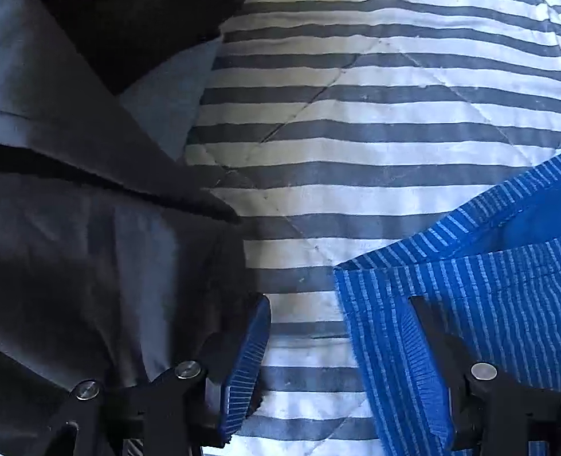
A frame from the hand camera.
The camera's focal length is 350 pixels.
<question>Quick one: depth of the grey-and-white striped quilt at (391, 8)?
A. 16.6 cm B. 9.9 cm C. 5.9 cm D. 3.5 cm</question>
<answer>A</answer>
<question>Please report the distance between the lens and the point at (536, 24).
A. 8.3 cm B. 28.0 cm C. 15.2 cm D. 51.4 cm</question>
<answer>C</answer>
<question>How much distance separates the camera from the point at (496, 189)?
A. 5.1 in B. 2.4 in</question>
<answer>A</answer>
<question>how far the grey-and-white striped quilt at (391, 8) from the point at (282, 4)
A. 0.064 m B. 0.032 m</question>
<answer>A</answer>
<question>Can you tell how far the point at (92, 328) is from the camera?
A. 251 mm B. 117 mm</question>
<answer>B</answer>
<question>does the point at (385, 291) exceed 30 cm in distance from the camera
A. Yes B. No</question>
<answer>B</answer>
